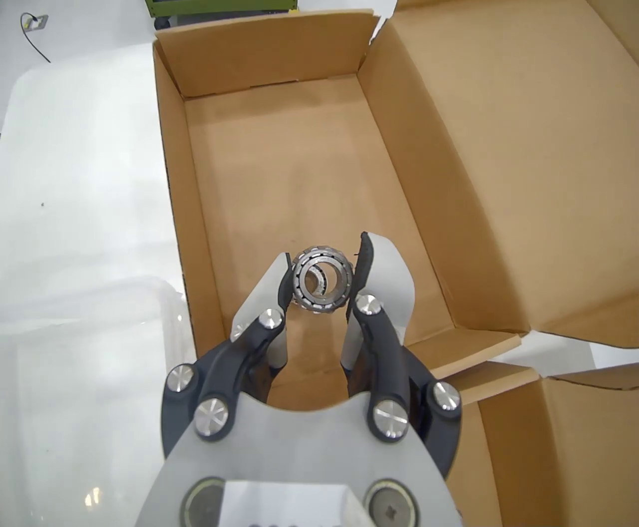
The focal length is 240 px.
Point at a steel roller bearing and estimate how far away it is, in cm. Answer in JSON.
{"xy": [322, 301], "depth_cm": 12.0}
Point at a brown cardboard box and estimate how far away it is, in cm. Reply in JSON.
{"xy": [480, 136], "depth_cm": 17.9}
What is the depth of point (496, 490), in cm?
17.7
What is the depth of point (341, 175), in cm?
23.8
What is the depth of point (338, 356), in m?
0.198
